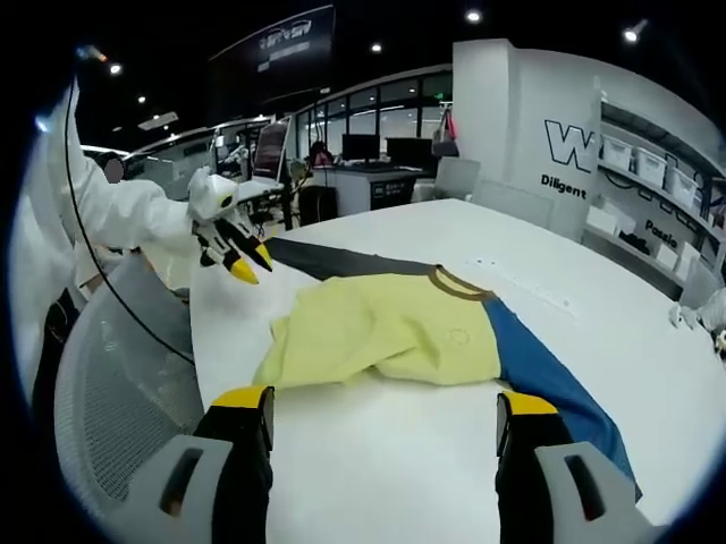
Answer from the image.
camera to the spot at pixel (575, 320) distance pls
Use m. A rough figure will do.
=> About 0.34 meters
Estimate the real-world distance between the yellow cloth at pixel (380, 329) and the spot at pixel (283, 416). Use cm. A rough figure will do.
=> About 16 centimeters
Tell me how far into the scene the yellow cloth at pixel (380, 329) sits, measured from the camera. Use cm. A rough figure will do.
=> About 31 centimeters
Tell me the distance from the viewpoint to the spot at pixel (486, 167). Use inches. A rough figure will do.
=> About 83 inches
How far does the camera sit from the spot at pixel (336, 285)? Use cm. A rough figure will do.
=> About 42 centimeters
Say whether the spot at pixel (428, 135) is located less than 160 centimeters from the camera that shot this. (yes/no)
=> No
